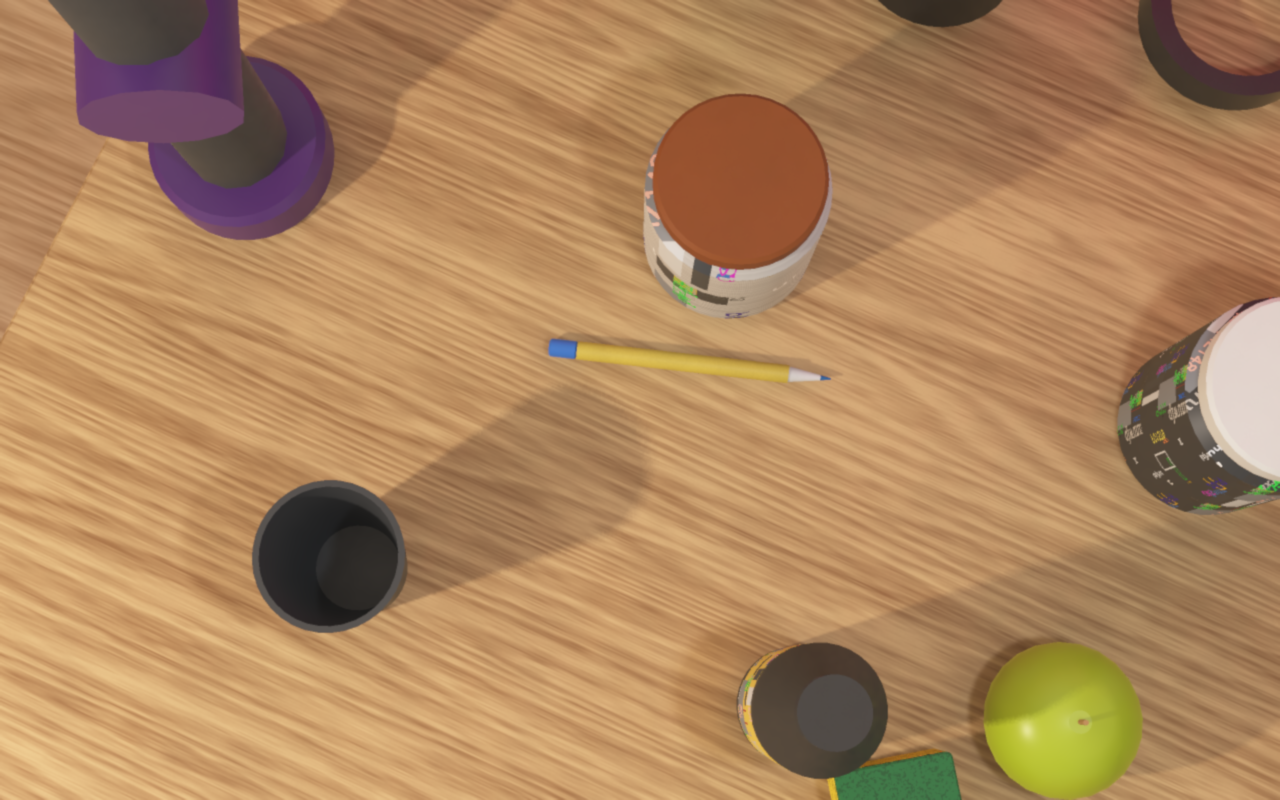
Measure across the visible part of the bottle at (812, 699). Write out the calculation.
Actual size: about 5.6 cm
Edge pixels: (812, 643), (812, 778)
Apparent size = 778 - 643 = 135 px
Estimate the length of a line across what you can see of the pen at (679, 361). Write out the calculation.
Actual size: about 14.1 cm
Edge pixels: (549, 347), (830, 378)
Apparent size = sqrt((830 - 549)^2 + (378 - 347)^2) = 283 px
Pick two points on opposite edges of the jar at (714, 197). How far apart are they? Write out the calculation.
Actual size: about 8.5 cm
Edge pixels: (647, 168), (817, 241)
Apparent size = sqrt((817 - 647)^2 + (241 - 168)^2) = 185 px
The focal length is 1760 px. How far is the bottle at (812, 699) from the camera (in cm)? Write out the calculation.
Distance from the camera = focal length * actual size / apparent size = 1760 * 5.6 / 135 = 73.0 cm
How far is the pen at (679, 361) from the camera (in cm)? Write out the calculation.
Distance from the camera = focal length * actual size / apparent size = 1760 * 14.1 / 283 = 87.7 cm
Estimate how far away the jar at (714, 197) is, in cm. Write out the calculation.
Distance from the camera = focal length * actual size / apparent size = 1760 * 8.5 / 185 = 80.9 cm
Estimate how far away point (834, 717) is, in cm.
69.1
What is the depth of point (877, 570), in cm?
87.4
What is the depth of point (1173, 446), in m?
0.802
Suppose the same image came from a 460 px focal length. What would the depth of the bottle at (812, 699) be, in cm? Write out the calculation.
Distance from the camera = focal length * actual size / apparent size = 460 * 5.6 / 135 = 19.1 cm
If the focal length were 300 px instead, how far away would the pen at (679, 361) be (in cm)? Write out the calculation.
Distance from the camera = focal length * actual size / apparent size = 300 * 14.1 / 283 = 14.9 cm
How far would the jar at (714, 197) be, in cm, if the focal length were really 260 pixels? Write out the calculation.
Distance from the camera = focal length * actual size / apparent size = 260 * 8.5 / 185 = 11.9 cm
